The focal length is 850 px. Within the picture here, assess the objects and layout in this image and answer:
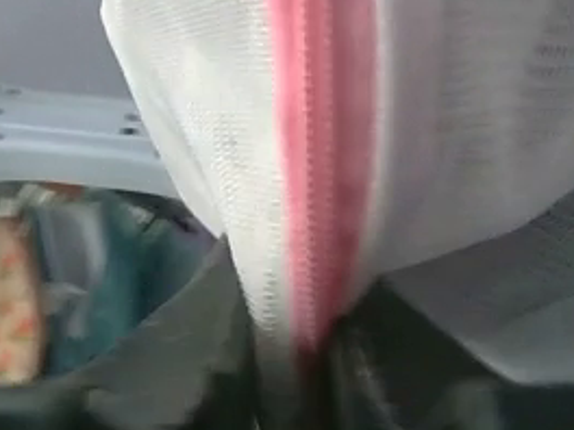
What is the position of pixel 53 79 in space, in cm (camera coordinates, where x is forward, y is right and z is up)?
(91.0, -25.2, 14.7)

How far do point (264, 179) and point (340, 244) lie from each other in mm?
12

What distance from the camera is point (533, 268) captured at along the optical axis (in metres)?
0.134

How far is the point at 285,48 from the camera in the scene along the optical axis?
0.094 m

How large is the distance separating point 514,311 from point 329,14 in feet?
0.214

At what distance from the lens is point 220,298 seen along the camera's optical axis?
10.4 centimetres

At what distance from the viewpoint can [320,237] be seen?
10.1 cm

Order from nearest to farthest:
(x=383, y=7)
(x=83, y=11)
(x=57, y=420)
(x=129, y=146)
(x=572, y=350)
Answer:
(x=57, y=420) < (x=383, y=7) < (x=572, y=350) < (x=129, y=146) < (x=83, y=11)

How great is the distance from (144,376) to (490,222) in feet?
0.187

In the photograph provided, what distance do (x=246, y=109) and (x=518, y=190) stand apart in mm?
40

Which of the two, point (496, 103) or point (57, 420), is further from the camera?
point (496, 103)

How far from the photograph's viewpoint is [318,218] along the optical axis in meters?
0.100

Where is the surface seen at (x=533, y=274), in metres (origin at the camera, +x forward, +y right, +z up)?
(0.134, 0.039, -0.009)

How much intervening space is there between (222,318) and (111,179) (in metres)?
0.469

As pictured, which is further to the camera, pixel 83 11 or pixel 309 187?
pixel 83 11

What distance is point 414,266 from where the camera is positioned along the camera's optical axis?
11.6 cm

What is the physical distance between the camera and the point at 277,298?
0.344 ft

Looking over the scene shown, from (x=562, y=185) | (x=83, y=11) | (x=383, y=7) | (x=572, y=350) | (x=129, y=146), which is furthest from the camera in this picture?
(x=83, y=11)

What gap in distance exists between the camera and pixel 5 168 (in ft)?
1.813

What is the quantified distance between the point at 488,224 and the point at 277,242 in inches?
1.30

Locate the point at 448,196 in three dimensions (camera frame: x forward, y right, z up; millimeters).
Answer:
(113, 21, 3)

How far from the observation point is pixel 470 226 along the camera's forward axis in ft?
0.384

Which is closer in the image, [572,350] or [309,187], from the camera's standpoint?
[309,187]
